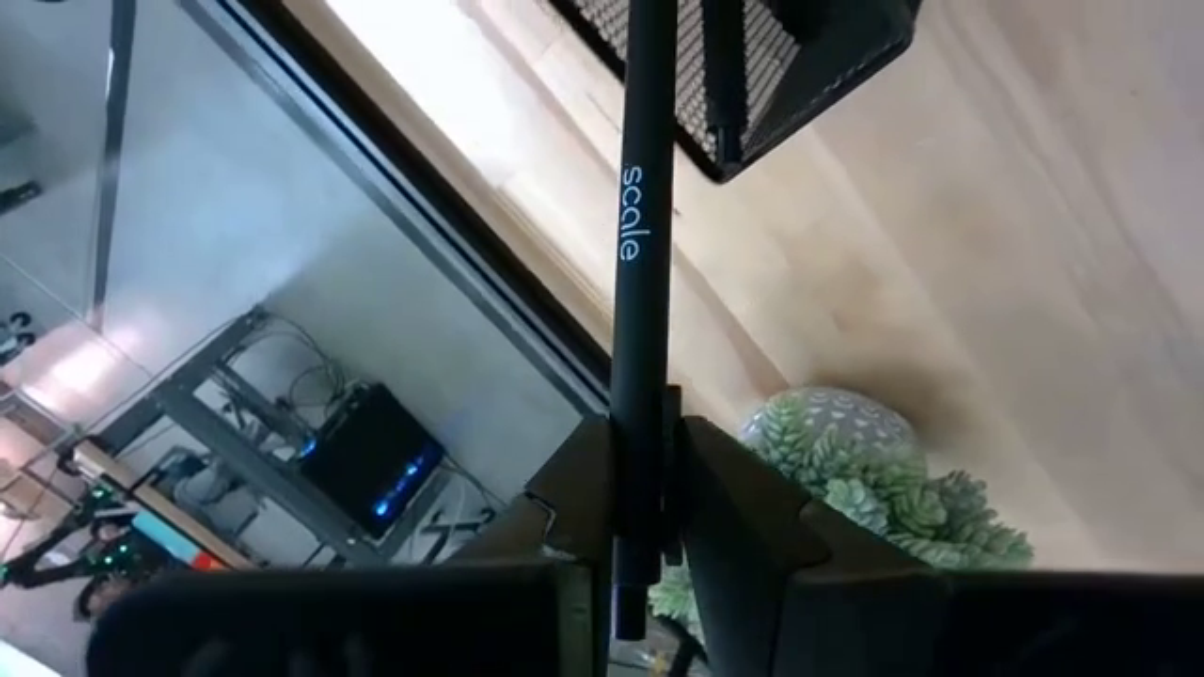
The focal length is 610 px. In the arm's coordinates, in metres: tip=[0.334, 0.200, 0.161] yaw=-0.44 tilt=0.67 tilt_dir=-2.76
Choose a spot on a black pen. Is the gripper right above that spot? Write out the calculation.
Black pen: at (640, 283)
Going straight down, the gripper lands at: (863, 88)
Gap right in the picture ~ -0.011 m
Gap up in the picture ~ 0.026 m (as if seen from straight overhead; perspective puts the point's pixel below the landing spot)
Picture right, in the arm's axes = (cos(yaw), sin(yaw)) = (cos(-0.44), sin(-0.44)) = (0.905, -0.426)
Picture up, in the arm's axes = (-sin(yaw), cos(yaw)) = (0.426, 0.905)
Move = gap right * picture right + gap up * picture up = -0.011 * (0.905, -0.426) + 0.026 * (0.426, 0.905) = (0.001, 0.028) m
Goal = tip + move = (0.334, 0.200) + (0.001, 0.028) = (0.335, 0.228) m
Length of the move = sqrt(0.001**2 + 0.028**2) = 0.028 m
Lined up (within 0.02 m)? 0.028 >= 0.02, so no
